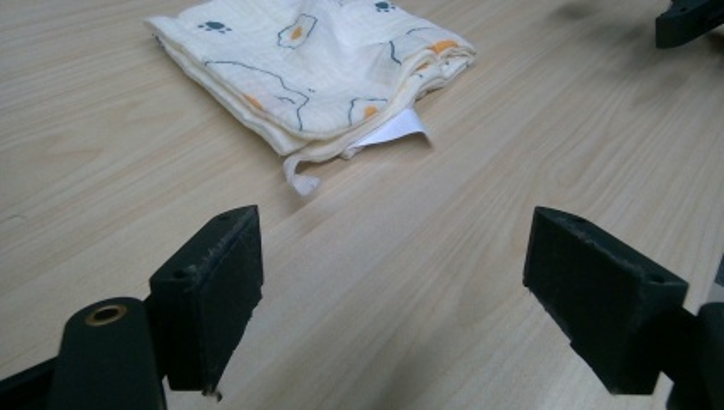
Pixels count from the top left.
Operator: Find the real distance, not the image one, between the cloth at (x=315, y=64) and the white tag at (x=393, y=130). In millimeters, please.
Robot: 58 millimeters.
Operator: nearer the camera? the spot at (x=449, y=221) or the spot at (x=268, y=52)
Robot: The spot at (x=449, y=221).
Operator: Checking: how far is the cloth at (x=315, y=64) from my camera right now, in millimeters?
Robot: 197 millimeters.
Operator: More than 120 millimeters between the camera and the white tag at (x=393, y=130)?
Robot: Yes.
